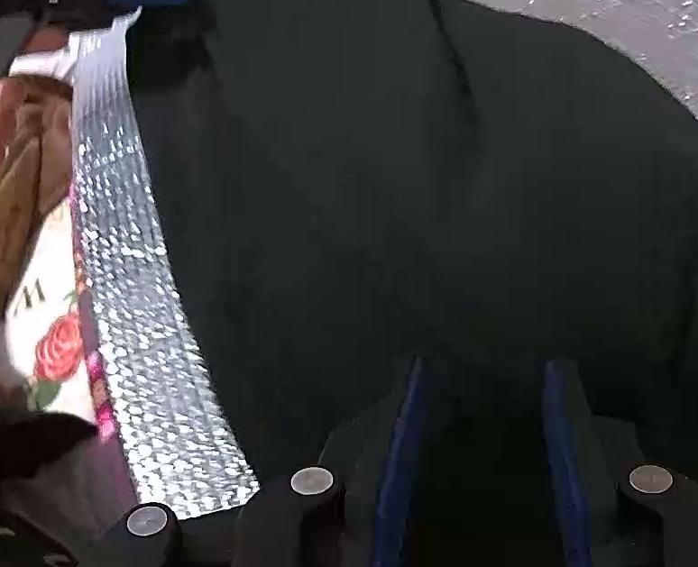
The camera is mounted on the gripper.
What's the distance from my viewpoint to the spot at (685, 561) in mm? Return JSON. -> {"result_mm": 55}
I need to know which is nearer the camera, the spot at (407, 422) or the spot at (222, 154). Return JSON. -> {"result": "spot at (407, 422)"}
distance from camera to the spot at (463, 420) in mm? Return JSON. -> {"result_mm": 144}
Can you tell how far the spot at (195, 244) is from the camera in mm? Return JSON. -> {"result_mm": 206}
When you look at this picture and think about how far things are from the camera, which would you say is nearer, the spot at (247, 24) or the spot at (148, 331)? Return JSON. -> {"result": "spot at (148, 331)"}
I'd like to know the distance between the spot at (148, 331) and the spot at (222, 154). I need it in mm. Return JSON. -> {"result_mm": 89}
